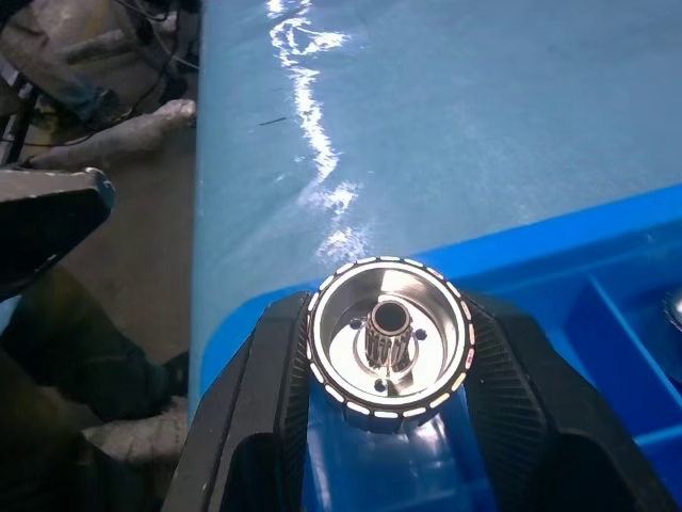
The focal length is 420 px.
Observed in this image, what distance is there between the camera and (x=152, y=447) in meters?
0.730

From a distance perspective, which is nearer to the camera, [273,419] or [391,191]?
[273,419]

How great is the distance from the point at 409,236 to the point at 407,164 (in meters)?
0.050

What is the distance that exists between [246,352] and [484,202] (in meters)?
0.166

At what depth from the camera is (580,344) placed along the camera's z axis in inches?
5.66

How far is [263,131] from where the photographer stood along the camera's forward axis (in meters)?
0.267

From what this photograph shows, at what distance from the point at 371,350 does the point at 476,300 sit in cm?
2.6

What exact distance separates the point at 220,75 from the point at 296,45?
0.064 meters

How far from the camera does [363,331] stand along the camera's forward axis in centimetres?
9.3

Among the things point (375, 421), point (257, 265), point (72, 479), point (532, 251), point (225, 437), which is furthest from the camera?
point (72, 479)

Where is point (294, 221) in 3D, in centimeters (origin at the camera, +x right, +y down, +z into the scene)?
(-2.1, -1.8, 21.9)

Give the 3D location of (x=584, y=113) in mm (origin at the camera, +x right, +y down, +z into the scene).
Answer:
(142, -81, 237)

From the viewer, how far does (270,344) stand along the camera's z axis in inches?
3.08

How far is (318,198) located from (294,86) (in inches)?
4.34

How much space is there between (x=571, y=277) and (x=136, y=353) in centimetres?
76.6

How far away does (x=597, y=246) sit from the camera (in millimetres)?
123

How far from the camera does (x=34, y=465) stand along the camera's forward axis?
17.67 inches

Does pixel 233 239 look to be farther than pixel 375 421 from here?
Yes

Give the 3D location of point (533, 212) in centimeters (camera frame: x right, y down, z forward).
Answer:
(9.5, -2.1, 20.1)

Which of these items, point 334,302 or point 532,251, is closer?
point 334,302

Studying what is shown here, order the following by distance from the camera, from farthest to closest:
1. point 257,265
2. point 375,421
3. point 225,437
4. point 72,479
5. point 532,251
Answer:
1. point 72,479
2. point 257,265
3. point 532,251
4. point 375,421
5. point 225,437

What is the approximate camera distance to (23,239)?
0.101 m

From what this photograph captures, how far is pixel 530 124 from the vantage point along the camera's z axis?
23.7 centimetres
